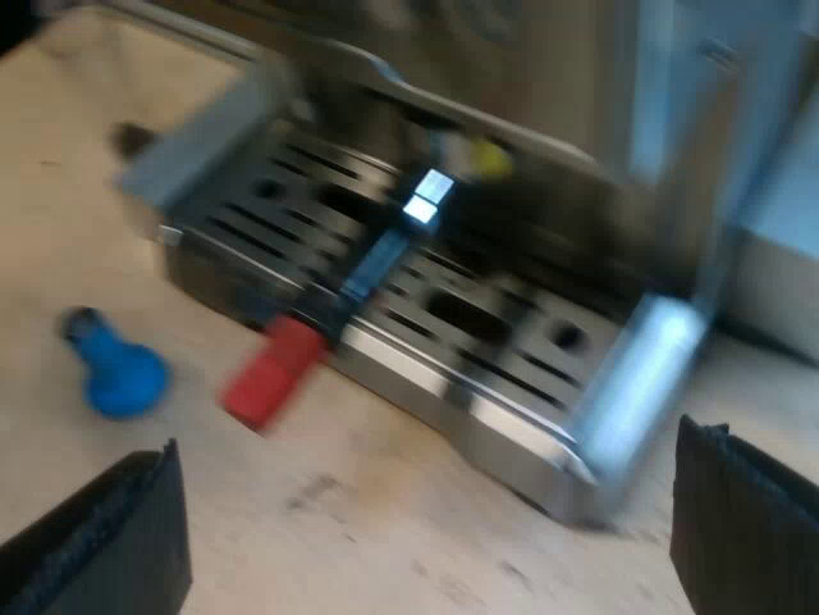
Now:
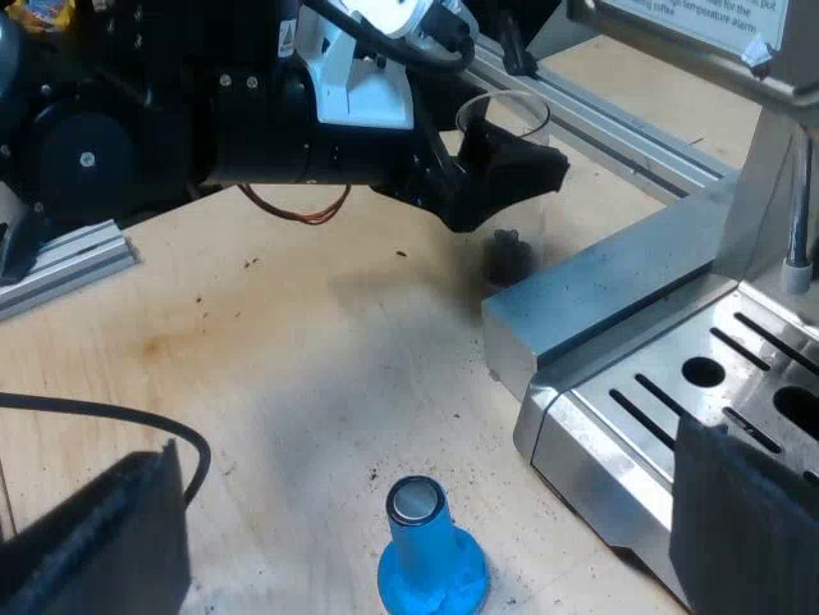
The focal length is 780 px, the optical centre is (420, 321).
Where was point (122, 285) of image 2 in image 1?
out of view
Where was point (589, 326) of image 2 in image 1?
[187, 178]
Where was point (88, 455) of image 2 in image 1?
out of view
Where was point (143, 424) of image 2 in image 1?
out of view
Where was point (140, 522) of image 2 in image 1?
on the gripper
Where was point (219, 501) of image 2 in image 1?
out of view
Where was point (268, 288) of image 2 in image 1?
out of view
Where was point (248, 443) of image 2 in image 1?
out of view
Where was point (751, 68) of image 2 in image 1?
out of view
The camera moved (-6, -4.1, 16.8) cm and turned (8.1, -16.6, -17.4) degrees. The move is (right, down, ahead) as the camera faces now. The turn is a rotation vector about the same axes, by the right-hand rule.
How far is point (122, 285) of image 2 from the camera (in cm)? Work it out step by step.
In image 1: out of view, so can't triangulate
Depth by eye ≈ 54.8 cm
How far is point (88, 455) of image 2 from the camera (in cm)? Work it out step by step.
In image 1: out of view, so can't triangulate
Depth by eye ≈ 44.1 cm
